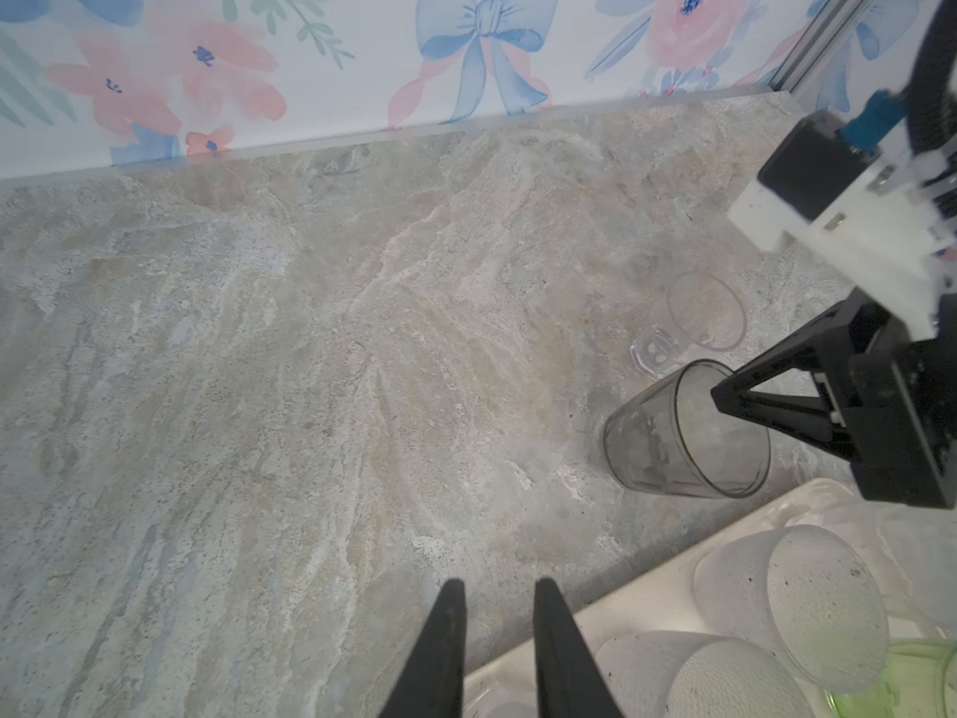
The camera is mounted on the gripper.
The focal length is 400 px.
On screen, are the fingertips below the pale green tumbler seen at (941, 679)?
No.
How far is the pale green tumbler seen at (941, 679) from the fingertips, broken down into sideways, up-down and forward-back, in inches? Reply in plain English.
To bring the fingertips to the pale green tumbler seen at (941, 679), the gripper must move 9.2 inches to the right, 5.7 inches down and 2.3 inches forward.
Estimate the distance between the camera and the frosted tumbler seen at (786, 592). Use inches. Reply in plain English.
From the look of it, the frosted tumbler seen at (786, 592) is 8.4 inches from the camera.
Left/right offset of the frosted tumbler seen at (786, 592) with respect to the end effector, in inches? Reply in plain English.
The side offset from the fingertips to the frosted tumbler seen at (786, 592) works out to 5.9 inches to the right.
